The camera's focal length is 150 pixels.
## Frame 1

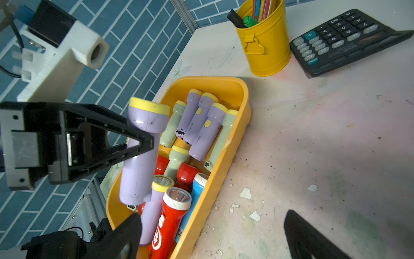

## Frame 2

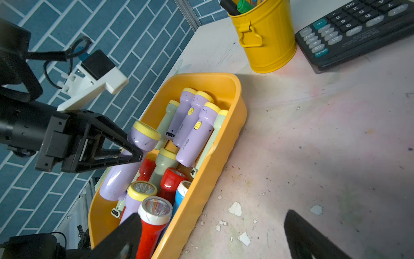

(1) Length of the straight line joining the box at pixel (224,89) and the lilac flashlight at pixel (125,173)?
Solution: Close to 0.221 m.
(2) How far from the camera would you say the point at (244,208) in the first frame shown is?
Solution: Close to 0.251 m.
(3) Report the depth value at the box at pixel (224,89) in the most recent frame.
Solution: It's 0.286 m away.
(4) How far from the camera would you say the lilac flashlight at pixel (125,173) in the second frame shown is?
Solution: Estimated at 0.231 m.
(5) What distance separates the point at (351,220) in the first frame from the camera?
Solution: The point at (351,220) in the first frame sits about 0.183 m away.
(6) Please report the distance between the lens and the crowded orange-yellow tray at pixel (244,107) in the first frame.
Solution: Somewhere near 0.248 m.
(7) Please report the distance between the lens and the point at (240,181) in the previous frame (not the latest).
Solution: Around 0.272 m.
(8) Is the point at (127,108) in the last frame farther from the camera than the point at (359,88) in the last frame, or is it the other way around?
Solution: It's the point at (127,108) in the last frame.
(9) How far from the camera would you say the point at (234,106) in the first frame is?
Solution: I'd say 0.341 m.
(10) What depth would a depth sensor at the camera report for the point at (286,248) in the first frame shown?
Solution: Around 0.202 m.
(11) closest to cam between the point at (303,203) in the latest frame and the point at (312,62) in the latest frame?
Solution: The point at (303,203) in the latest frame, it seems.
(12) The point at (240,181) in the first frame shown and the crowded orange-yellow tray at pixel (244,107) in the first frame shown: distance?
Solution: Around 0.127 m.
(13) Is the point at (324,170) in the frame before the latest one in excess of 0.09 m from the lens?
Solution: yes
